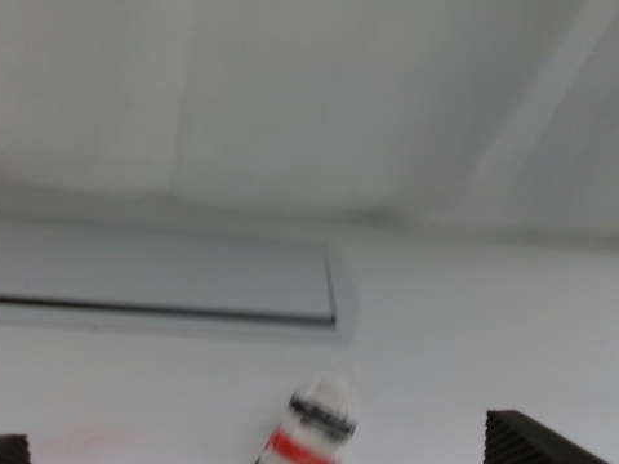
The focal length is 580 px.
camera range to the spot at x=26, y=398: 391 mm.
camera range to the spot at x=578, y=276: 591 mm.
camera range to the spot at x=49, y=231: 506 mm.
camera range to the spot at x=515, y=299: 556 mm.
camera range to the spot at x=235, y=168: 555 mm.
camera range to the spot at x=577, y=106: 548 mm.
